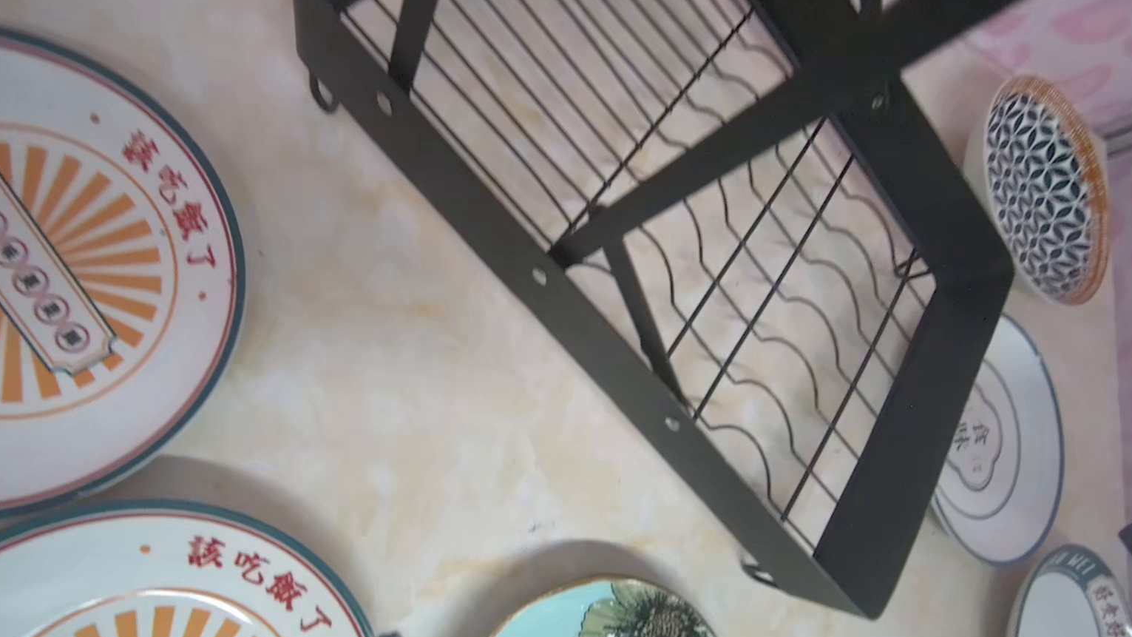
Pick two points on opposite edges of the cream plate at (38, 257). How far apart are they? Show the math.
Real span ≈ 17.6 cm
Edge pixels: (36, 39), (36, 507)
Span in the image = 507 − 39 = 468 px
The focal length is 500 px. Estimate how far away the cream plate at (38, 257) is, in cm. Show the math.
Distance = focal length × real span ÷ span in the image = 500 × 17.6 ÷ 468 = 18.8 cm
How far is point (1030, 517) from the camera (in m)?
0.42
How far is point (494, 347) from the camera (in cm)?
27.7
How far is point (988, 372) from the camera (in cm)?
43.6
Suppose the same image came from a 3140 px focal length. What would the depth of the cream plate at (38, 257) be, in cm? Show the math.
Distance = focal length × real span ÷ span in the image = 3140 × 17.6 ÷ 468 = 118.1 cm
